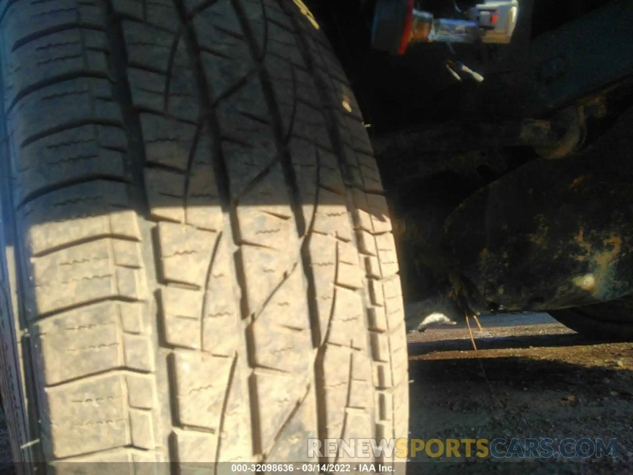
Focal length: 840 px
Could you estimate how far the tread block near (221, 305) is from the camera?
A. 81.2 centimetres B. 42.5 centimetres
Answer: B
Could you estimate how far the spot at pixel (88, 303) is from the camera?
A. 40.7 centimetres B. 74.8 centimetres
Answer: A
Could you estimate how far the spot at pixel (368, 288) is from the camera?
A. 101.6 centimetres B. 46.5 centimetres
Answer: B
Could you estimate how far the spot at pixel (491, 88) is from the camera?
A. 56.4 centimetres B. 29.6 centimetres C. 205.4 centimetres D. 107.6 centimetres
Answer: A
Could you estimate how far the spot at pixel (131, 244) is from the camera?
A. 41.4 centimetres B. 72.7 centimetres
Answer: A
